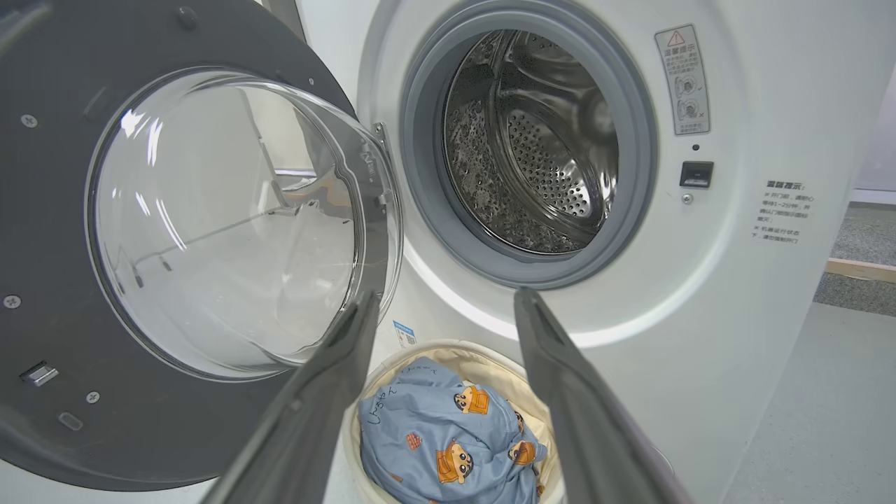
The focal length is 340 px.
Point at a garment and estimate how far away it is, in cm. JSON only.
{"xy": [452, 449], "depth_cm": 40.6}
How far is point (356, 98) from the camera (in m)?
0.496
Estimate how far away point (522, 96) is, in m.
0.701
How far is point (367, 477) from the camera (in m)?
0.372
